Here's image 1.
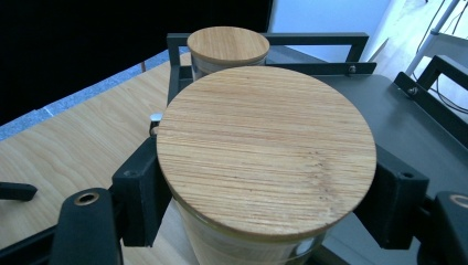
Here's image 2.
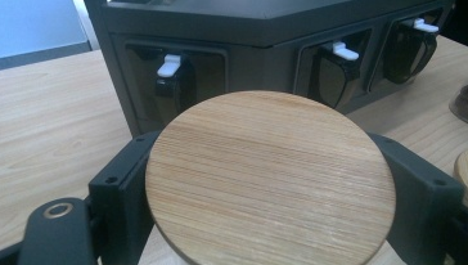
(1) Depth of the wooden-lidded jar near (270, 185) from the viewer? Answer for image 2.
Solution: It's 6 cm away.
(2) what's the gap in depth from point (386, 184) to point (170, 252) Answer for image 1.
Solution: Point (170, 252) is farther by 21 cm.
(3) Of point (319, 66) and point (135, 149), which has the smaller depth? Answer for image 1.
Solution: Point (319, 66) is closer.
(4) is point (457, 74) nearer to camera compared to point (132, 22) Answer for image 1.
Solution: yes
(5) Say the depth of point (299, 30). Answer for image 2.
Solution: Close to 20 cm.
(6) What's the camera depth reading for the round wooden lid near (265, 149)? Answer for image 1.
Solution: Its depth is about 6 cm.
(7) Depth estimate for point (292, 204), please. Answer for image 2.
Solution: I'd estimate 6 cm.
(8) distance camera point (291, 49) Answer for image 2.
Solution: Roughly 21 cm.
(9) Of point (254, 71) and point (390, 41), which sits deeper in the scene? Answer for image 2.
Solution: Point (390, 41), I'd say.
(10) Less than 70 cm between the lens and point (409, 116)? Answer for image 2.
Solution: yes
